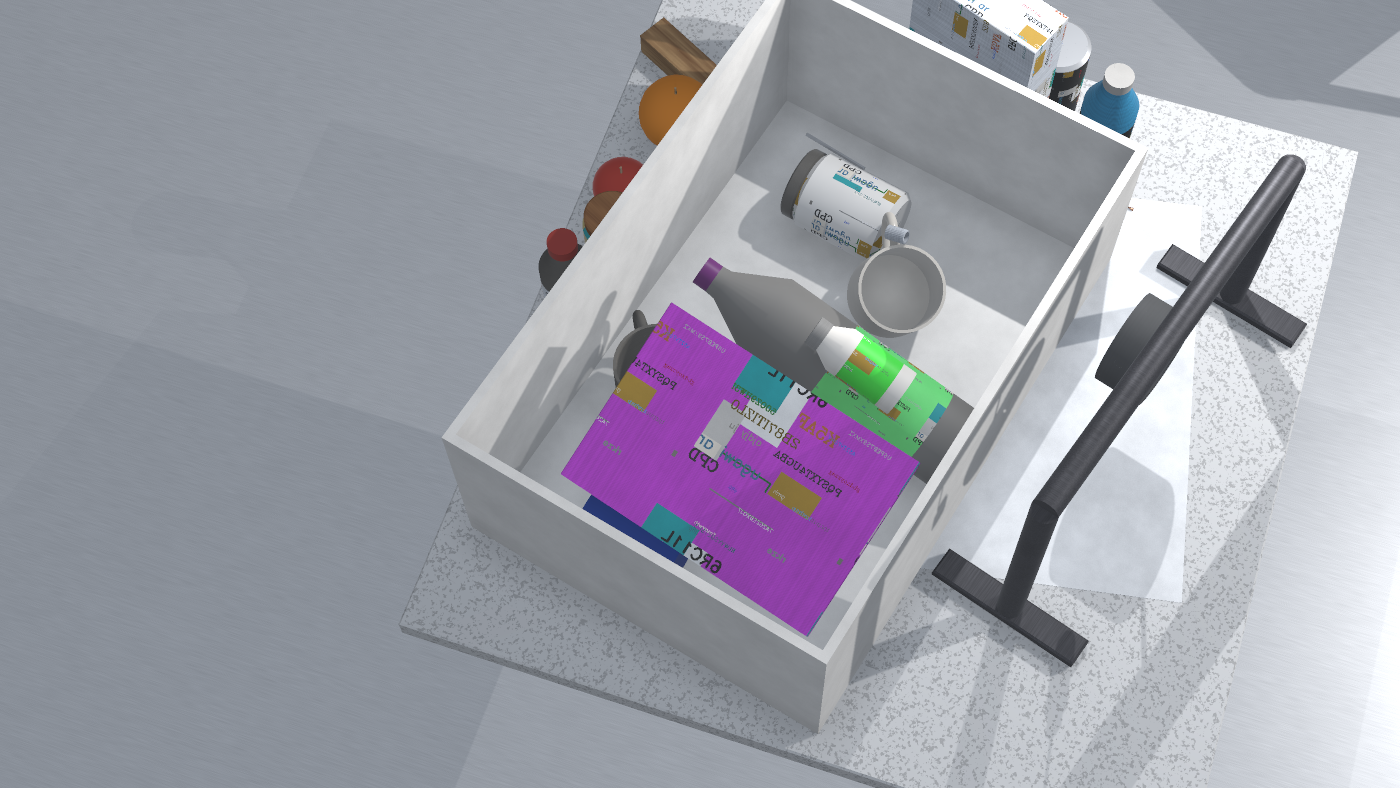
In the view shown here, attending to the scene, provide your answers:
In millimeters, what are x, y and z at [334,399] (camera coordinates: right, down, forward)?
(-501, 8, 2757)

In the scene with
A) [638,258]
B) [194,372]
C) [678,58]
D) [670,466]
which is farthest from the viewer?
[194,372]

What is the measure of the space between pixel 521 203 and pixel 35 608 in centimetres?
86.3

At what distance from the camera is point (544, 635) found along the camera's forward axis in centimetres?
195.1

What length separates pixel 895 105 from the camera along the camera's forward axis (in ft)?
6.842

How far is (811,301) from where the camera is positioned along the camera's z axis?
1.947 metres

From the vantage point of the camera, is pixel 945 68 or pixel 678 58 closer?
pixel 945 68

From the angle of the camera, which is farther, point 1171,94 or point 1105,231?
point 1171,94

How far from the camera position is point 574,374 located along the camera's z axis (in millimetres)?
2019

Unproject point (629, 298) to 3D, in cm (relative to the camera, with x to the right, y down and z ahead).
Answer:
(-7.2, -9.8, 205.5)

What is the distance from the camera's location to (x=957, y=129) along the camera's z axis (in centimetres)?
205.6

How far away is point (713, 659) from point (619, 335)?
0.375m

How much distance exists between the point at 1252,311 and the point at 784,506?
566mm

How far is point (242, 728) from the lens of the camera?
2.563 meters

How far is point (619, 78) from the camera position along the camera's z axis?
2.969 meters

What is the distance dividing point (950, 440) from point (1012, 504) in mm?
118

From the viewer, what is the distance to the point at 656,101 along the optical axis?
2123 millimetres

